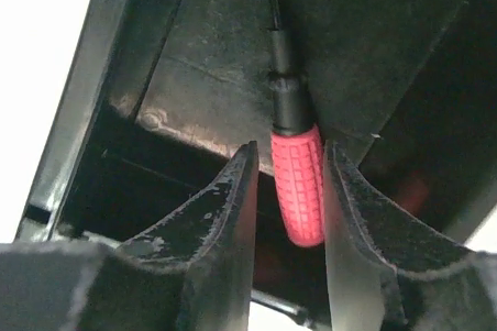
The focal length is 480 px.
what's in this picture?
a close-up of two dark gripper fingers on either side of a tool with a textured red grip, over a dark surface that looks like a tray or box.
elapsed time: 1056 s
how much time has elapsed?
1056 s
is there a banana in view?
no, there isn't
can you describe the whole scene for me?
a slim tool with a black shaft and a bumpy red end lies in what looks like a dark, scuffed tray or box. two dark gripper fingers reach in from the bottom, one on each side of the red part. bright white areas show at the left and lower right edges.
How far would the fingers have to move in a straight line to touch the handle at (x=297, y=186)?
0.050 meters
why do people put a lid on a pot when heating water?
it keeps the heat in so the water boils faster.
